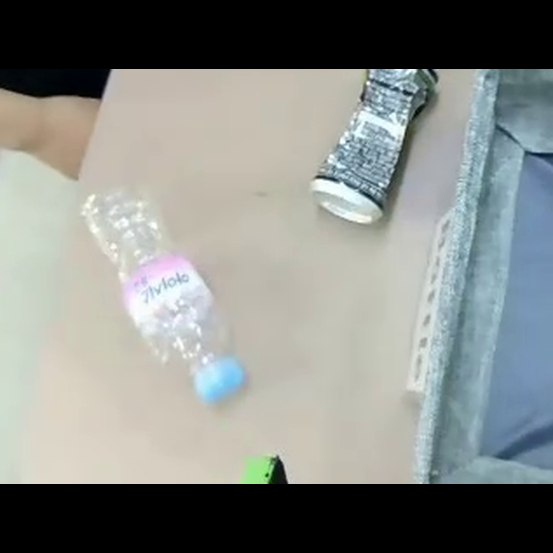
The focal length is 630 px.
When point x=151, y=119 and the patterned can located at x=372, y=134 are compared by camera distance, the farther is point x=151, y=119.
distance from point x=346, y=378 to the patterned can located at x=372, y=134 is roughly 0.159 m
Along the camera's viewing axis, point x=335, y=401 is 0.406 m out.
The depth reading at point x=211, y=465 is 0.427 m.
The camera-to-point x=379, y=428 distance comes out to 0.393 m.
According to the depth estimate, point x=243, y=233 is 0.453 m from the camera.
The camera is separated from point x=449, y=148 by 0.414 m.
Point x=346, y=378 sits 0.407 m from the camera.
